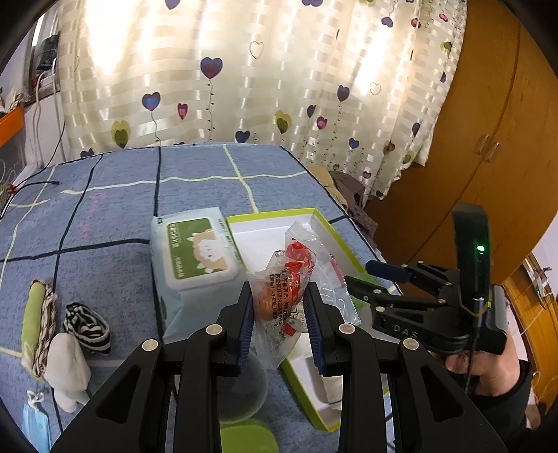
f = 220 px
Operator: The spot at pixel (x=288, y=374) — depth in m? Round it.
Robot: 0.18 metres
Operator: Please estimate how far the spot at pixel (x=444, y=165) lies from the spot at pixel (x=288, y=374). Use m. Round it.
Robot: 0.96 metres
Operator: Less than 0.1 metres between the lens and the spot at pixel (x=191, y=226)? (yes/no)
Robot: No
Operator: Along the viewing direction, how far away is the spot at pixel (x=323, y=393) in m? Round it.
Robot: 0.17 metres
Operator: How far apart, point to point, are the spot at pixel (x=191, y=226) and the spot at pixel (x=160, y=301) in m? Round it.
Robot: 0.09 metres
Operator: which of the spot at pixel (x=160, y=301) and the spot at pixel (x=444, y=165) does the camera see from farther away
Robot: The spot at pixel (x=444, y=165)
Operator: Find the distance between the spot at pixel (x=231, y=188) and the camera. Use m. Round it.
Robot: 0.38 metres
